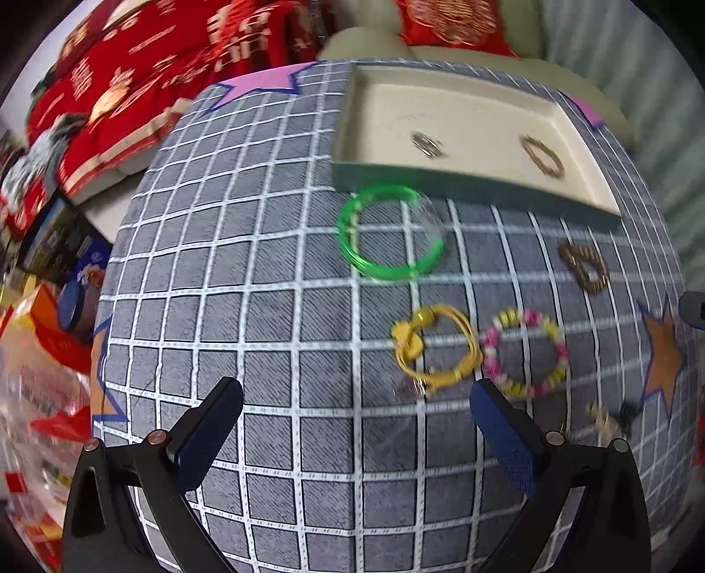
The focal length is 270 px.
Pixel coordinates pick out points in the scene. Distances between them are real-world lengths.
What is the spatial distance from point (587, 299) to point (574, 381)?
72mm

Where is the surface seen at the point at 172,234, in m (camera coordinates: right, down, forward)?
(-0.174, -0.064, 0.209)

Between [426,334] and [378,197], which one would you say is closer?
[426,334]

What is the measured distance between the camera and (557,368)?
5.91 inches

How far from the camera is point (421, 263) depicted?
175 mm

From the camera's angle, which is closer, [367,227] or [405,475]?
[405,475]

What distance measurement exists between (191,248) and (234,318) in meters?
0.084

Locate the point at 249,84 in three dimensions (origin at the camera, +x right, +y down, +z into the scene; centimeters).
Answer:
(-16.9, -34.3, 30.3)

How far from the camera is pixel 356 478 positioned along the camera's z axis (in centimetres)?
14.3

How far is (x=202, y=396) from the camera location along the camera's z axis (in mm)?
162

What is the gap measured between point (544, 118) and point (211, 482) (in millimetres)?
548

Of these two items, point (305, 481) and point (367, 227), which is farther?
point (367, 227)

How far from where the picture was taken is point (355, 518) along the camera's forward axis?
0.133 metres

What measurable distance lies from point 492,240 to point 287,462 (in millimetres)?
215

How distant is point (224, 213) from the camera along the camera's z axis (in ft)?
0.691

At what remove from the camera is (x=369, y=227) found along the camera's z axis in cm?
19.7

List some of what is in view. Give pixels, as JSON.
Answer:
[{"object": "gold bracelet", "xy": [543, 155]}]

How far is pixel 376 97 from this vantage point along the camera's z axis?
25.4cm
